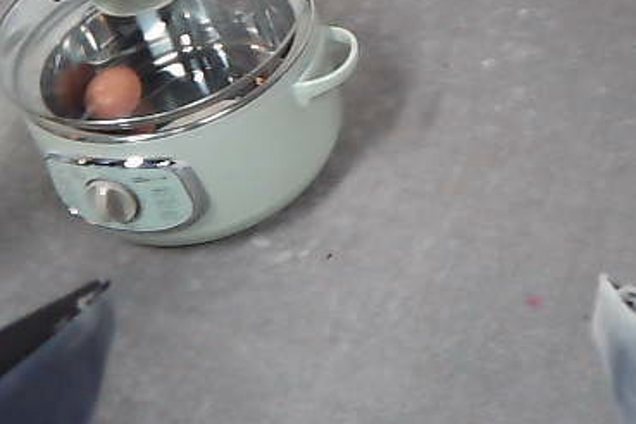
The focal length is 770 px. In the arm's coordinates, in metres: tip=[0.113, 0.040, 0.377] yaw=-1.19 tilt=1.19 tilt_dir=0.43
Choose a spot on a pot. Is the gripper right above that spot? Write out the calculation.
Pot: at (195, 130)
Where the gripper would land: below the image
Offset right in the image ≈ -0.142 m
Offset up in the image ≈ 0.312 m
Image right, in the arm's axes = (cos(yaw), sin(yaw)) = (cos(-1.19), sin(-1.19)) = (0.372, -0.928)
Image up, in the arm's axes = (-sin(yaw), cos(yaw)) = (0.928, 0.372)
Move = offset right · image right + offset up · image up = -0.142 · (0.372, -0.928) + 0.312 · (0.928, 0.372) = (0.237, 0.248) m
Target = tip + move = (0.113, 0.040) + (0.237, 0.248) = (0.350, 0.288) m
Distance to move = √(0.237² + 0.248²) = 0.343 m
Lined up (within 0.02 m)? 0.343 ≥ 0.02, so no
